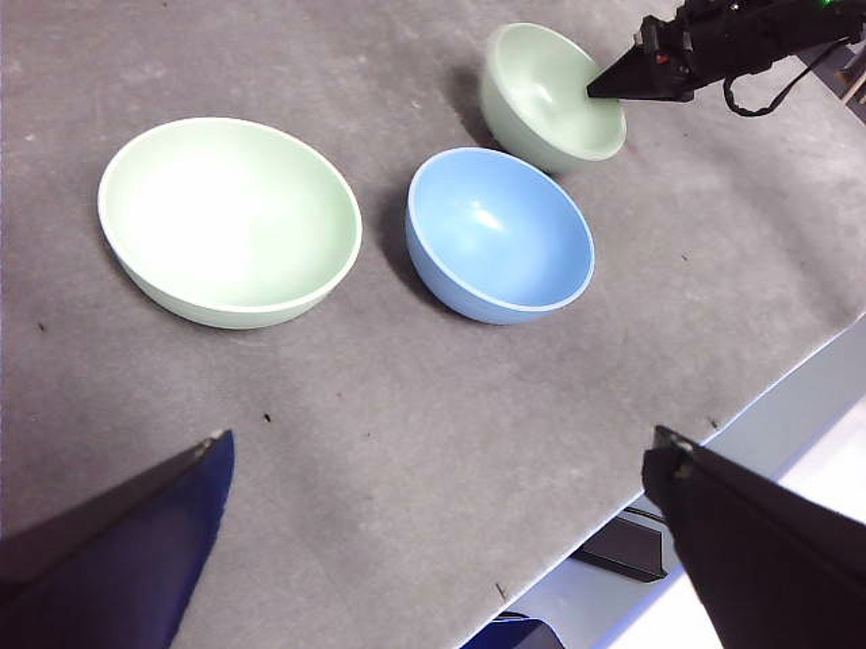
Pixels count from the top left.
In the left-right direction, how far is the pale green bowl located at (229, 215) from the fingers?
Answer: left 138 mm
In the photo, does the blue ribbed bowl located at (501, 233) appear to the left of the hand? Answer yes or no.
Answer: no
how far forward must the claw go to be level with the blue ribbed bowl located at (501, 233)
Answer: approx. 358 mm
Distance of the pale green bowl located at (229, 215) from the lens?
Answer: approx. 397 mm
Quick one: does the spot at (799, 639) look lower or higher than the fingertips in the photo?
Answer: lower
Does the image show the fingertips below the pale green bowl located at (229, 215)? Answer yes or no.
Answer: yes
